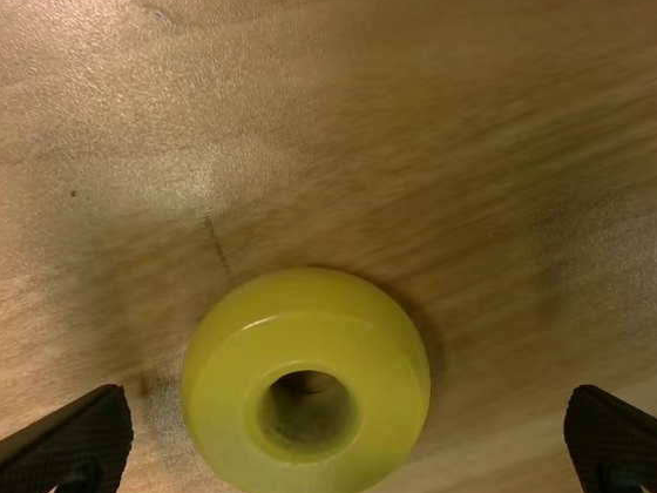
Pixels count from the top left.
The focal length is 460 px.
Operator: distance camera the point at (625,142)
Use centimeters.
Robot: Maybe 9.1 cm.
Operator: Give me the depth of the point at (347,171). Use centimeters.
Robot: Maybe 9.0 cm.
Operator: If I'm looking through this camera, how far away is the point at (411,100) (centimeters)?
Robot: It's roughly 8.6 cm from the lens.
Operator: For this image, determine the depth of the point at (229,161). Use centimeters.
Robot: Close to 8.8 cm.
